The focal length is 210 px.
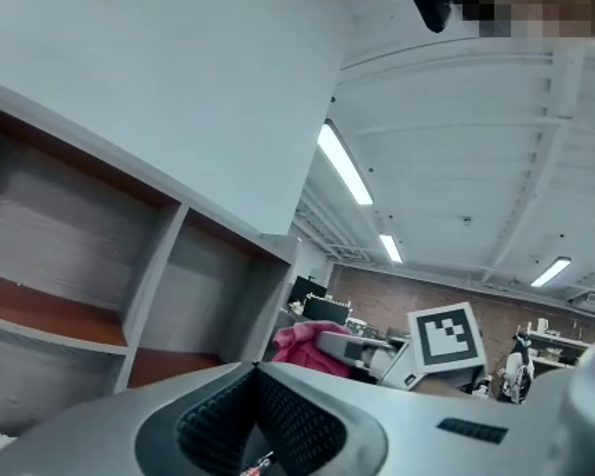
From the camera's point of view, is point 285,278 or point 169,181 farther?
point 285,278

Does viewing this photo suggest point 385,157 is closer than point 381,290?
Yes

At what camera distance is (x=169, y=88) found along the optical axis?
315 mm

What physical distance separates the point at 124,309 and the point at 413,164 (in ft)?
8.890

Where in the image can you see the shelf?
(28,251)

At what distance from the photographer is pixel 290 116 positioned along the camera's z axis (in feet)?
1.949

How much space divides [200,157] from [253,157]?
5.63 inches

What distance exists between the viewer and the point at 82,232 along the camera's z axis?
22.1cm

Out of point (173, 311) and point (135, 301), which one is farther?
point (173, 311)

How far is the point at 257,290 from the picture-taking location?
1.499ft

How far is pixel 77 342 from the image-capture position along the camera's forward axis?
0.138 metres

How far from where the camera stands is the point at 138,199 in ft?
0.944

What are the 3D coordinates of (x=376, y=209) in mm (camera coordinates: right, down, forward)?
(1301, -486, 3428)

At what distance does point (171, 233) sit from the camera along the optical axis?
23.4cm

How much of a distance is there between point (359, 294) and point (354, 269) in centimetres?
74.1

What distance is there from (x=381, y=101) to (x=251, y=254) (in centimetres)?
189.7

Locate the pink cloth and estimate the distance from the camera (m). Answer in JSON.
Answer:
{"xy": [304, 345], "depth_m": 0.258}

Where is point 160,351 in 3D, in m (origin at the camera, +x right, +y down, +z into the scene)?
(-0.273, 0.230, 0.327)

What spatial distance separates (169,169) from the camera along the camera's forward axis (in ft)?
1.104
